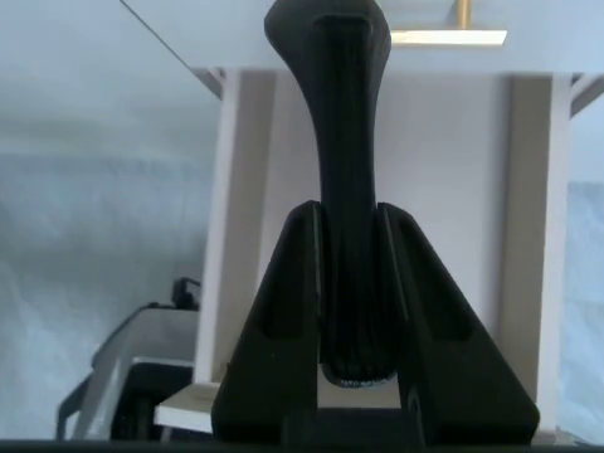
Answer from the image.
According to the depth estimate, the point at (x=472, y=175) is five hundred thirty-eight millimetres from the camera.
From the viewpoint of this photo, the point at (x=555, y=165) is four hundred nine millimetres away.
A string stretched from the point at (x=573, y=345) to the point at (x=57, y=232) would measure one thousand two hundred thirty-seven millimetres.
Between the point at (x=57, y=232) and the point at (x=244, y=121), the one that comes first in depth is the point at (x=244, y=121).
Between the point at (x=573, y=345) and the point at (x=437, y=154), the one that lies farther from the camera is the point at (x=573, y=345).
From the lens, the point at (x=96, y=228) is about one thousand forty-one millimetres away.
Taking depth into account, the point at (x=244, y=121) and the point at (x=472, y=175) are three hundred five millimetres apart.
